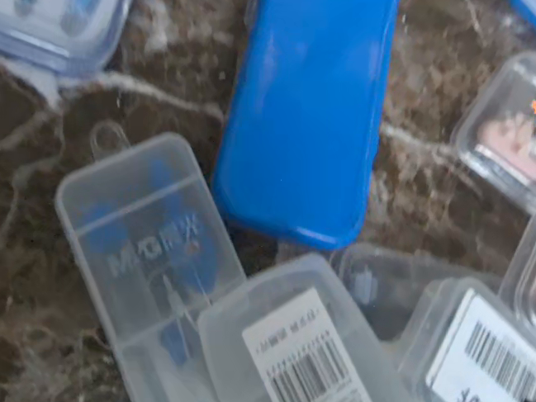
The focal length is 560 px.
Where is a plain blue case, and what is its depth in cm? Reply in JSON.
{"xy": [289, 183], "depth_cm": 17.7}
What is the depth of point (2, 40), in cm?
16.2
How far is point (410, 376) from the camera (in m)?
0.156
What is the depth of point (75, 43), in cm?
16.6
